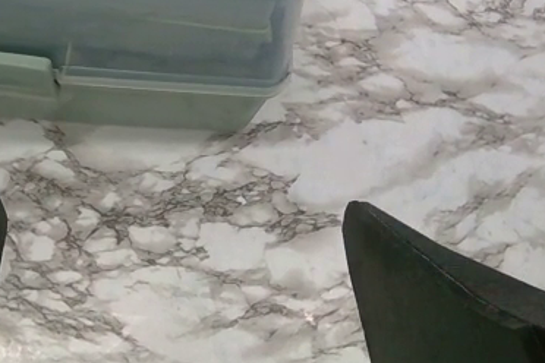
Q: The bare marble left of the gripper?
A: yes
Q: After going 16 cm forward, am I still short of the bare marble?
A: no
